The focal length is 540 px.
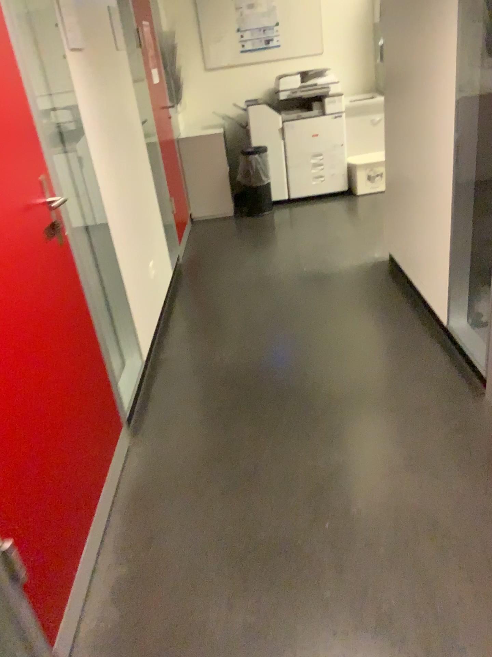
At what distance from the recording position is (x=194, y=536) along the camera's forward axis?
1.80m

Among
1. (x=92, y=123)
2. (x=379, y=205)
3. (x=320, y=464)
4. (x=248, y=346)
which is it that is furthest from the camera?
(x=379, y=205)

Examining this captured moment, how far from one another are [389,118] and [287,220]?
1.95 m

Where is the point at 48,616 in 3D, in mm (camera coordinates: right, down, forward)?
(-505, 757, 1393)

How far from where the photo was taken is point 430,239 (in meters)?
2.57

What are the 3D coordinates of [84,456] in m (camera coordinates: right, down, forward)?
(-0.53, 0.45, 1.80)

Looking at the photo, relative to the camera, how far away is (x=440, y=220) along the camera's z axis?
2.39 m

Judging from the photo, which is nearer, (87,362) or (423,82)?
(87,362)

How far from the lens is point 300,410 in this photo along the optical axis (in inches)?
92.3

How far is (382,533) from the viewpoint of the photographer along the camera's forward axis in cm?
171

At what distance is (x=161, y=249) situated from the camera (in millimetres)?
3645

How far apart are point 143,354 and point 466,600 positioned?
5.81ft

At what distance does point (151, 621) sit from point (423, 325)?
1969 mm

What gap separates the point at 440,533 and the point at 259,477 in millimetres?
650

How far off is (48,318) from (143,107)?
8.79 ft

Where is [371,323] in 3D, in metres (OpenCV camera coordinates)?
(0.70, 0.01, 2.97)

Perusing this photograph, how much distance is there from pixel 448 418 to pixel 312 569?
90 cm

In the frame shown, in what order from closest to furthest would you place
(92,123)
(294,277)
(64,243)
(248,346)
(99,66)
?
1. (64,243)
2. (92,123)
3. (99,66)
4. (248,346)
5. (294,277)

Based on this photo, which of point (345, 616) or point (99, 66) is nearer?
point (345, 616)

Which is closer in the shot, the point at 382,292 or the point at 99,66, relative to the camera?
the point at 99,66

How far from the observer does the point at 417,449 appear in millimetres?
2037

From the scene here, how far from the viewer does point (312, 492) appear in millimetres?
1900

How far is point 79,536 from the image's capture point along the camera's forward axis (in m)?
1.66
